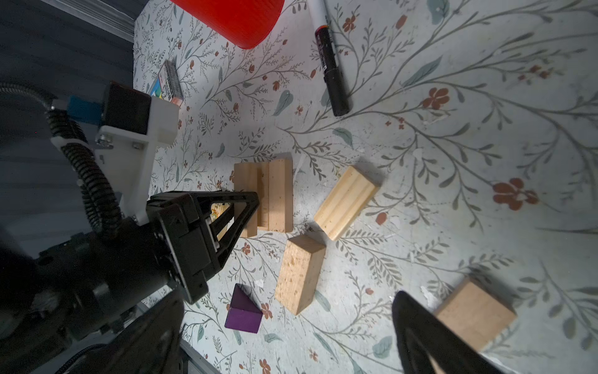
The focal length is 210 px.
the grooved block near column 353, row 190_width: 30 millimetres.
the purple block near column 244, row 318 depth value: 256 millimetres.
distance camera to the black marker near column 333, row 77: 192 millimetres.
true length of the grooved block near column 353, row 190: 59 millimetres.
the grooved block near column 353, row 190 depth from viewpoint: 177 millimetres.
